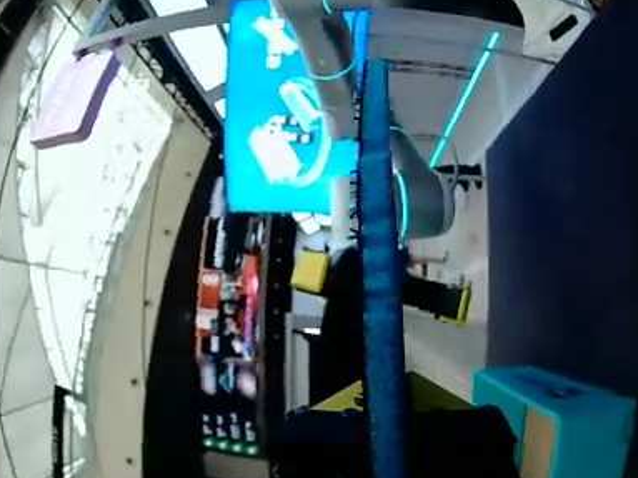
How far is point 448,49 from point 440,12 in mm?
1845

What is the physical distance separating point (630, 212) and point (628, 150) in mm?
94

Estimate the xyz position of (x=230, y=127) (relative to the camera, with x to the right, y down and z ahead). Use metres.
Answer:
(-0.435, -0.516, 1.582)

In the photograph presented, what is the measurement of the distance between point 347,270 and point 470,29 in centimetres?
209.0

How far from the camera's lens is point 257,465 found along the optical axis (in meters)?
5.935

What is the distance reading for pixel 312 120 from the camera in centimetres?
153.0

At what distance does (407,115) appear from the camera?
457.2cm

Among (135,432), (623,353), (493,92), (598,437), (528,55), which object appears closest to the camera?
(598,437)

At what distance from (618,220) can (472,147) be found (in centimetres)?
365.4

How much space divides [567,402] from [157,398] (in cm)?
653.0

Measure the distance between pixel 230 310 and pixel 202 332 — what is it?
2.279ft

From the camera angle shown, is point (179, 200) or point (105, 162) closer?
point (105, 162)

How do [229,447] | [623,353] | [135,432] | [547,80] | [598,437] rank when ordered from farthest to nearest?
1. [229,447]
2. [135,432]
3. [547,80]
4. [623,353]
5. [598,437]

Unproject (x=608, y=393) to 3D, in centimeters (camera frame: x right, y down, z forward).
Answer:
(40.4, 23.4, 34.6)

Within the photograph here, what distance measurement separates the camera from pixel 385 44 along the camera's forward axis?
3.297m

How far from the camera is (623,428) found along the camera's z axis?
11.25 inches

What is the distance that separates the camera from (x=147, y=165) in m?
5.154

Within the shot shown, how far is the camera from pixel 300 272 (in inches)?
8.96

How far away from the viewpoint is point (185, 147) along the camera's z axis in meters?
5.746

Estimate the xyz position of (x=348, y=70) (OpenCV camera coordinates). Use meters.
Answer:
(0.041, -0.294, 0.569)

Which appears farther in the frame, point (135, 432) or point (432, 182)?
point (135, 432)

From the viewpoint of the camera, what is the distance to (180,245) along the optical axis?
19.241ft

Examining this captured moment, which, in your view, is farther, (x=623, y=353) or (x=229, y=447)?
(x=229, y=447)
